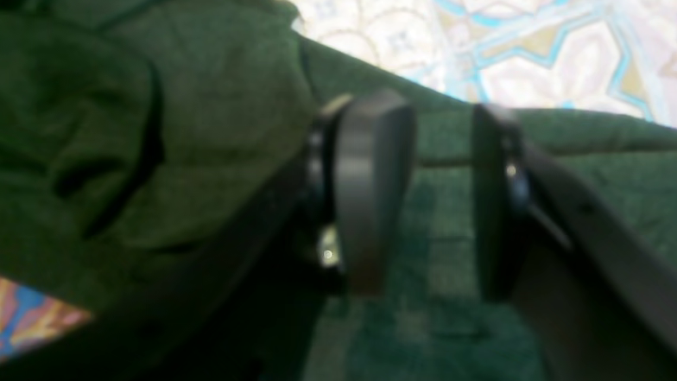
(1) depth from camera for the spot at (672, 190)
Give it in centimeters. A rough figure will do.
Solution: Estimated at 17 centimeters.
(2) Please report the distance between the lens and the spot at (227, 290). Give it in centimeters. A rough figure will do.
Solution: About 7 centimeters from the camera.
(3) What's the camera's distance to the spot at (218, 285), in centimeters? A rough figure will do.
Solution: Depth: 7 centimeters.
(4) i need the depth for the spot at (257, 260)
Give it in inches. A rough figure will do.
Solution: Roughly 3 inches.
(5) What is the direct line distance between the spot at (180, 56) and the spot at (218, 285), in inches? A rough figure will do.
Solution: 7 inches or so.
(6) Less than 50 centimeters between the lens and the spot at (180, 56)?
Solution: Yes
